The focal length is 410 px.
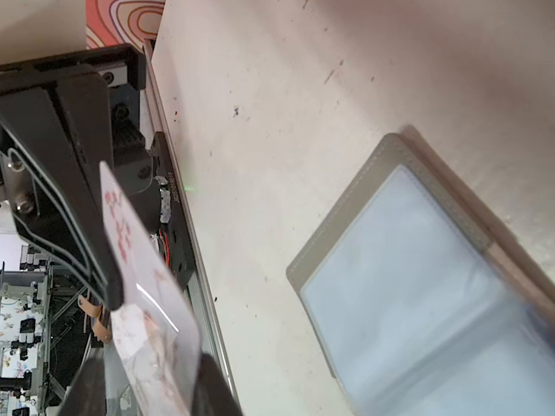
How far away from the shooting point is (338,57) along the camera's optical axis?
9.42 inches

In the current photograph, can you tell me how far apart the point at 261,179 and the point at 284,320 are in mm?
89

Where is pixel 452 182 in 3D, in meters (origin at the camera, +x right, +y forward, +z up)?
(0.064, 0.187, 0.011)

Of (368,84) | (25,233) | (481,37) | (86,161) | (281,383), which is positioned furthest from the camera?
(281,383)

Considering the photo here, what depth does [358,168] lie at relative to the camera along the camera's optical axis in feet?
0.751

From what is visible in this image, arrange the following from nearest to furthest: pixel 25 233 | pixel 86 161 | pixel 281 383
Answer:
pixel 86 161 < pixel 25 233 < pixel 281 383

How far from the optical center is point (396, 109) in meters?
0.208

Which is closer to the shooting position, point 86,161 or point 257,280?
point 86,161

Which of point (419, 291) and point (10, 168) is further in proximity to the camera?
point (419, 291)

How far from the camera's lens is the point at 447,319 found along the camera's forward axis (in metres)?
0.180

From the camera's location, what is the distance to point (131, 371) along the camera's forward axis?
0.370 feet

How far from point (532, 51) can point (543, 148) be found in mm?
31

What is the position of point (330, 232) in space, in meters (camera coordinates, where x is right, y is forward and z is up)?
(0.024, 0.238, -0.011)

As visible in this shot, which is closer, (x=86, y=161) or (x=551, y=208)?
(x=86, y=161)

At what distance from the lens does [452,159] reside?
7.36 inches

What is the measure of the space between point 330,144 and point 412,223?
69 millimetres

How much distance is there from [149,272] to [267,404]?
0.742 feet

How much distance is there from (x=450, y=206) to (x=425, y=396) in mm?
68

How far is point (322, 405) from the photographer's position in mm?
252

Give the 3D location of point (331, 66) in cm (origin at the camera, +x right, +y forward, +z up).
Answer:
(2.9, 24.4, 7.6)

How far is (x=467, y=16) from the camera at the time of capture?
0.591 ft

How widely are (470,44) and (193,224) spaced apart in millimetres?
296

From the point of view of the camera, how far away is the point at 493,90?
173 millimetres
